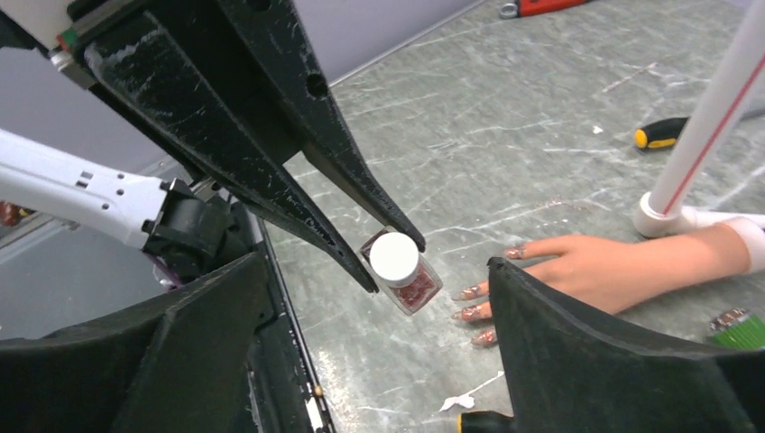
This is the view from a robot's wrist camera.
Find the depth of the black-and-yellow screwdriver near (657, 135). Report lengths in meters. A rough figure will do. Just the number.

0.43

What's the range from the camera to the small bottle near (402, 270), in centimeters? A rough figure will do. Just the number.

15

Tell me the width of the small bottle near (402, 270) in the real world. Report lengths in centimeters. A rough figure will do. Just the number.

2

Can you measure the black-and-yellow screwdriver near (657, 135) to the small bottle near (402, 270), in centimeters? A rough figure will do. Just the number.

42

